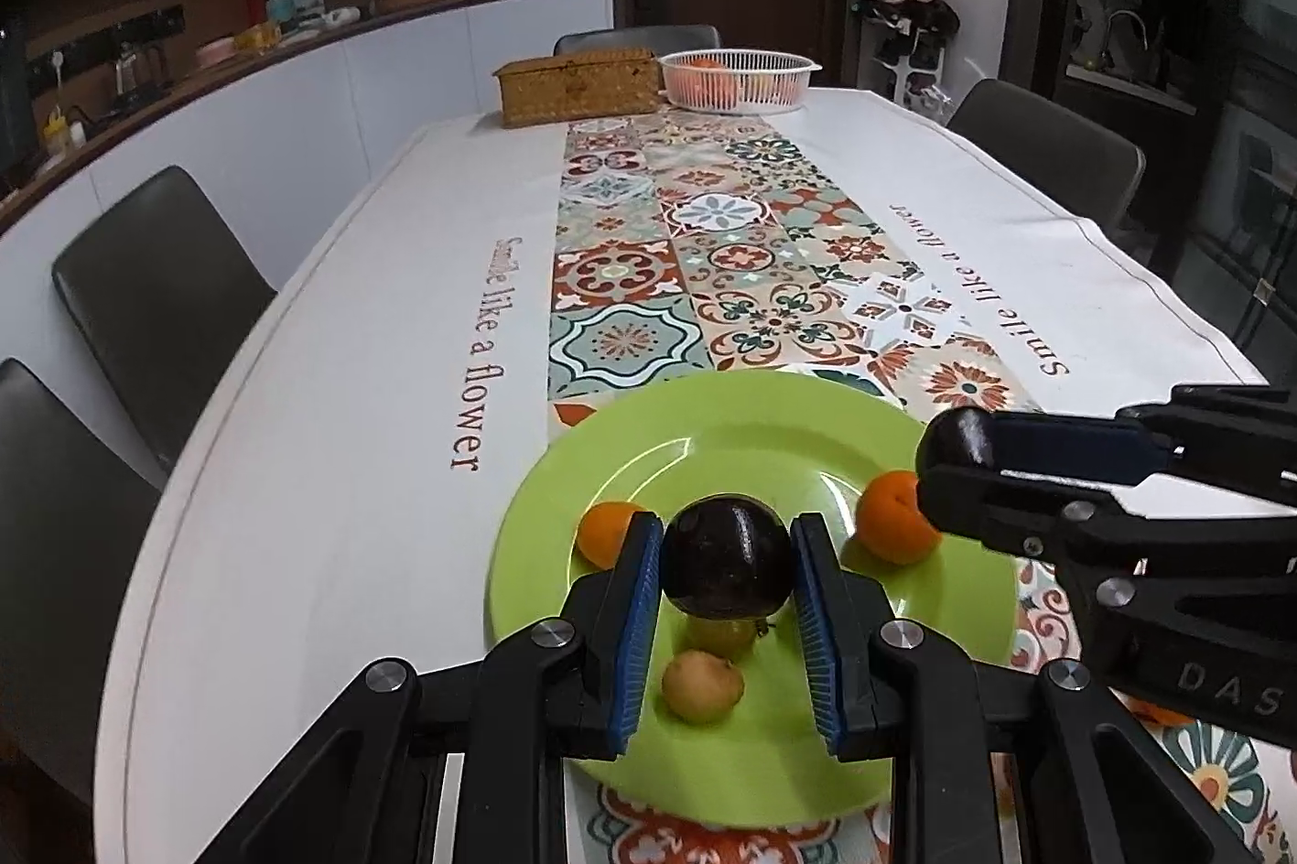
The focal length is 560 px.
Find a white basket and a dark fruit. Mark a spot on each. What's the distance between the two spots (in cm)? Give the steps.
White basket: pixel (755, 80), depth ≈ 77.6 cm
Dark fruit: pixel (724, 550), depth ≈ 10.5 cm
Offset across the image ≈ 50.5 cm
Depth offset = 77.6 - 10.5 = 67.1 cm
Distance = sqrt(offset across the image^2 + depth offset^2) = sqrt(50.5^2 + 67.1^2) = 84.0 cm
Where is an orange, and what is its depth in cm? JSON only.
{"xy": [892, 525], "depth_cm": 21.3}
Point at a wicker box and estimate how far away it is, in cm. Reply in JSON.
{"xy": [607, 80], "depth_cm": 76.6}
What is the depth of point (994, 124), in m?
0.71
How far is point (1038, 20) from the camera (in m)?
1.34
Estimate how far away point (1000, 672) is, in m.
0.07
